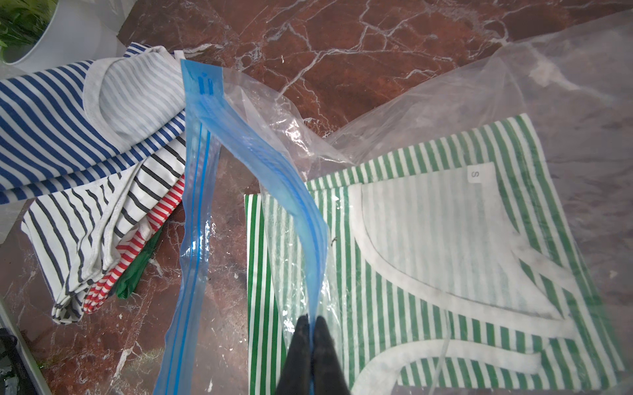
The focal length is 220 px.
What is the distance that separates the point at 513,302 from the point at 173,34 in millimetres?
576

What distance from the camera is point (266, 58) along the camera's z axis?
31.6 cm

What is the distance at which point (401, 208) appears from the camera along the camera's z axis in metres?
0.21

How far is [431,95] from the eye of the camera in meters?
0.23

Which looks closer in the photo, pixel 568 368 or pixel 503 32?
pixel 568 368

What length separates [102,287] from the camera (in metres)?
0.27

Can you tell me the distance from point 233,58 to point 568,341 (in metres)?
0.46

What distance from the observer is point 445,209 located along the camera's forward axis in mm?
200

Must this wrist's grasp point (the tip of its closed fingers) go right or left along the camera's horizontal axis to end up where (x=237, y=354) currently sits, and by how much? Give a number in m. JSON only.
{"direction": "left", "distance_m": 0.081}

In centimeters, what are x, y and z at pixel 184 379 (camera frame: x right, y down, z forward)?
(-14.7, 19.7, 26.0)

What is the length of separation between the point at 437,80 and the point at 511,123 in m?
0.08

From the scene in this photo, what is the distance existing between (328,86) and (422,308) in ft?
0.81

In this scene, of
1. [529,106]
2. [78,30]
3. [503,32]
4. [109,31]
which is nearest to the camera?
[529,106]

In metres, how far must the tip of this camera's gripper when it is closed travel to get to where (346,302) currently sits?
0.13

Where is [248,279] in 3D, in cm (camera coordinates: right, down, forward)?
(-6.9, 8.5, 25.0)

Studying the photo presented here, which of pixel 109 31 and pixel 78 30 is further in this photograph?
pixel 109 31

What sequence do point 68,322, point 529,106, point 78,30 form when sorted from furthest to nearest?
point 78,30 > point 68,322 > point 529,106

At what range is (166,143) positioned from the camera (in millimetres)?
287

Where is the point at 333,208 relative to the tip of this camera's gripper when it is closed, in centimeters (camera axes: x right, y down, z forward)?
(2.4, -4.1, 13.9)

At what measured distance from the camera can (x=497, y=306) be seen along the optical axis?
0.585 feet

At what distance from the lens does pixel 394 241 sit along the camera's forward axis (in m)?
0.21

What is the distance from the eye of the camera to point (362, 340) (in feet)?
0.67

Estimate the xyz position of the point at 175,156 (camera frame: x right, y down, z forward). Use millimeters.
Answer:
(-175, -52, 288)

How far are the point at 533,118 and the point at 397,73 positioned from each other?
0.433ft

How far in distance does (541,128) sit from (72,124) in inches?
18.68

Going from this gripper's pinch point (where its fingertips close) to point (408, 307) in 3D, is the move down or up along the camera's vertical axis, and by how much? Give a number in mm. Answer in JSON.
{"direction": "down", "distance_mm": 40}

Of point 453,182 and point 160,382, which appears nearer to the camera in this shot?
point 453,182
